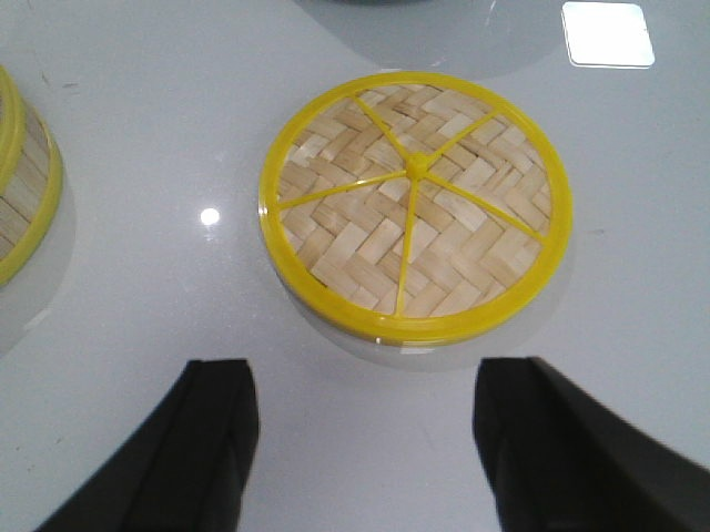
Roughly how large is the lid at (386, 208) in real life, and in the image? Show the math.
True span: about 21.6 cm
Opposite edges: (260, 208), (570, 208)
Span in the image = 570 - 260 = 310 px
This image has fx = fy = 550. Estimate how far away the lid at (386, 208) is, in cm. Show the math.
Distance from the camera = focal length * true span / span in the image = 550 * 21.6 / 310 = 38.3 cm
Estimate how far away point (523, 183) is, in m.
0.380
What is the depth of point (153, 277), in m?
0.375
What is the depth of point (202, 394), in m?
0.099
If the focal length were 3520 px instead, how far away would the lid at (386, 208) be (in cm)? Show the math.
Distance from the camera = focal length * true span / span in the image = 3520 * 21.6 / 310 = 245.3 cm
